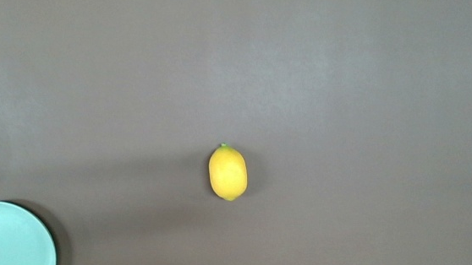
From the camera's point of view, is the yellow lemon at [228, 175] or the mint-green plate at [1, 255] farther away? The mint-green plate is further.
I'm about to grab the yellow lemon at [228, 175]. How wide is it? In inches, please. It's about 2.2in across.
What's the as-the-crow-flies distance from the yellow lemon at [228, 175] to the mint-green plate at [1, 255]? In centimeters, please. About 44.4cm, straight-line.
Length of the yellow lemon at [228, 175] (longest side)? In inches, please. My estimate is 3.6in.
